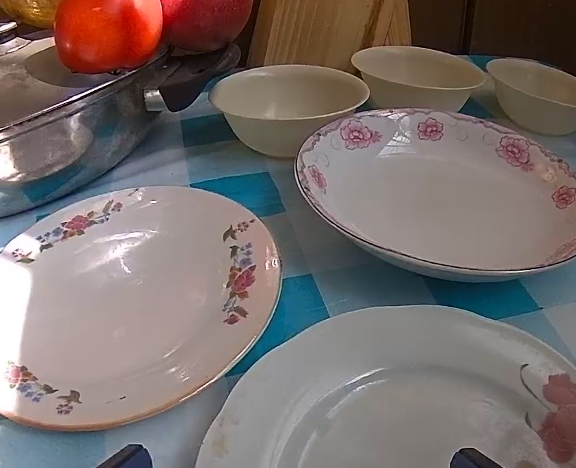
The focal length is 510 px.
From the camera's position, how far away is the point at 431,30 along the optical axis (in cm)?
55.4

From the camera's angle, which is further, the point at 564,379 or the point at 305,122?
the point at 305,122

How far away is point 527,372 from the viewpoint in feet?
0.640

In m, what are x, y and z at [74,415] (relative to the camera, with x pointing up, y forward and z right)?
(-0.072, 0.188, -0.089)

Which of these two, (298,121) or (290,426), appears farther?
(298,121)

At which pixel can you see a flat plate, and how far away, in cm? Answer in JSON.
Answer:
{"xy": [120, 305], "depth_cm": 25.4}

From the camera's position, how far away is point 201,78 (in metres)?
0.335

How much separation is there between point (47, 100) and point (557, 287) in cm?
32.3

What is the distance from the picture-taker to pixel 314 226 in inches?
12.10

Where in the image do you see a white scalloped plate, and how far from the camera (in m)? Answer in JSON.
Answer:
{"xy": [387, 455], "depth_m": 0.177}

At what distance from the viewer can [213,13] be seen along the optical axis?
0.327 m

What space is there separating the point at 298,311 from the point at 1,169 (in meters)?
0.208

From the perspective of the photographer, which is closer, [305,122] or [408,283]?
[408,283]

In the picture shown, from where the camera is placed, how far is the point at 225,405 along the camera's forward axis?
0.187 meters

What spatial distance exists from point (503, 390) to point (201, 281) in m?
0.157

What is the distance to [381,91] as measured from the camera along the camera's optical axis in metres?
0.409

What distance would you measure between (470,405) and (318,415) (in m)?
0.063

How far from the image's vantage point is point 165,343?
229mm

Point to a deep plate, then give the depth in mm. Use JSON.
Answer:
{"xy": [448, 195], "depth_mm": 322}

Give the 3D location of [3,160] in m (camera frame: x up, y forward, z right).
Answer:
(0.053, 0.282, -0.176)
